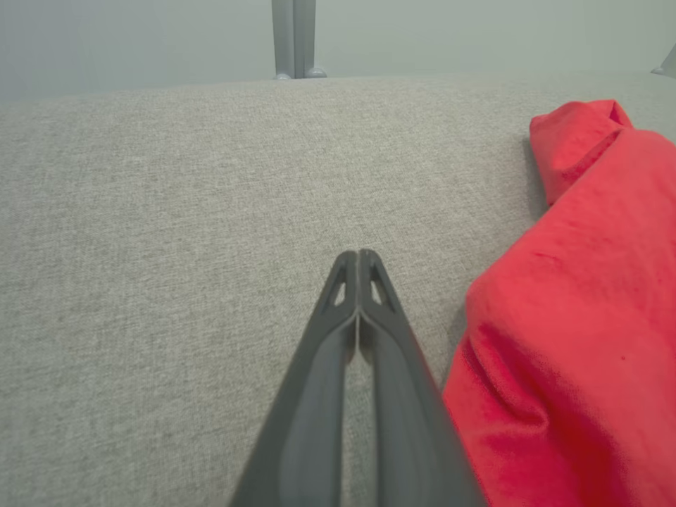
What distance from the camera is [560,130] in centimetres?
18.4

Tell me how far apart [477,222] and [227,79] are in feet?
1.738

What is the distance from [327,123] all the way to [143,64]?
437 millimetres

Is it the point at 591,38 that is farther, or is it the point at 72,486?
the point at 591,38

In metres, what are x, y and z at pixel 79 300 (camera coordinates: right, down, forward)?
(-0.100, 0.018, 0.134)

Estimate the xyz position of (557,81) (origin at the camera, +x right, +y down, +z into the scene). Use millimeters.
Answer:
(230, -181, 342)

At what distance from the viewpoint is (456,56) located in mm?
656

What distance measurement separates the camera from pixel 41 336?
0.407 ft

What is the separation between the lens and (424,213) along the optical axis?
179mm

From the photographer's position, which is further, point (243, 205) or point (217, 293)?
point (243, 205)

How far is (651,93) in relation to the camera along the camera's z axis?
13.84 inches

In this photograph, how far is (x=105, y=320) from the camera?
0.130 meters

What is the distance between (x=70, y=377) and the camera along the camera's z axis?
11.6cm

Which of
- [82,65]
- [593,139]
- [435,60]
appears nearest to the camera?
[593,139]

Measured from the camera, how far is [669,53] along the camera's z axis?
0.810 metres

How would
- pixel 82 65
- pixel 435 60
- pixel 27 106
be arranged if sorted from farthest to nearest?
pixel 435 60 → pixel 82 65 → pixel 27 106

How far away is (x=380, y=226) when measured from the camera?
170 mm

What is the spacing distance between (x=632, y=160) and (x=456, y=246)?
83 mm

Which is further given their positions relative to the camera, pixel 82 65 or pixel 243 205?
pixel 82 65

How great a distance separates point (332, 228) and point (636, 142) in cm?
14.7

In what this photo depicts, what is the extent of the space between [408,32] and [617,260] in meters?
0.627

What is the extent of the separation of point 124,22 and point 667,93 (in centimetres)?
69.5

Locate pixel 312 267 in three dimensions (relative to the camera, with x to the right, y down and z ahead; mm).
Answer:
(-11, 6, 152)
